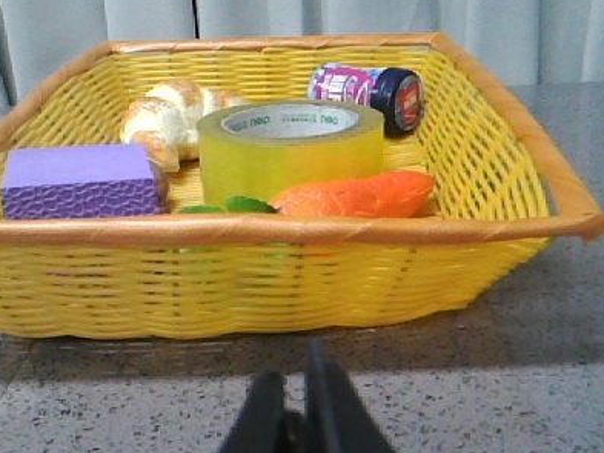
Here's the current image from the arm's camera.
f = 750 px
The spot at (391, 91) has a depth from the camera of 0.540 metres.
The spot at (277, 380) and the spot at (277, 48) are 0.532 metres apart.
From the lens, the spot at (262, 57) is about 0.613 metres away.
